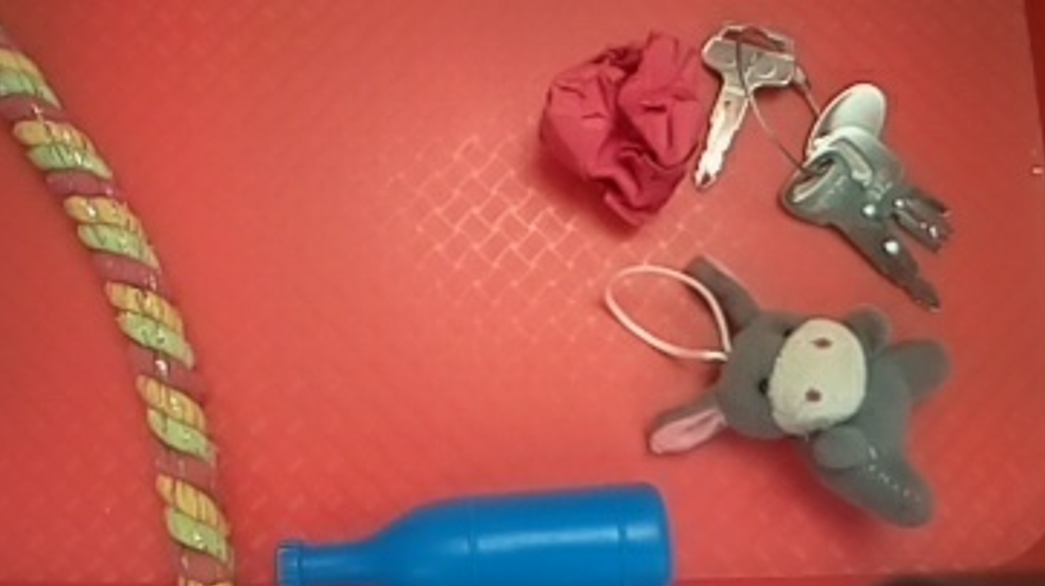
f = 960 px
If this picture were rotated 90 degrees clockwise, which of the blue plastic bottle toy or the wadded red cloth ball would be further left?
the blue plastic bottle toy
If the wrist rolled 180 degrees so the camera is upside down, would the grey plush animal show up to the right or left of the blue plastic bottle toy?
left
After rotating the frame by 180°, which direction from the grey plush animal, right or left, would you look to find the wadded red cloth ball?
right
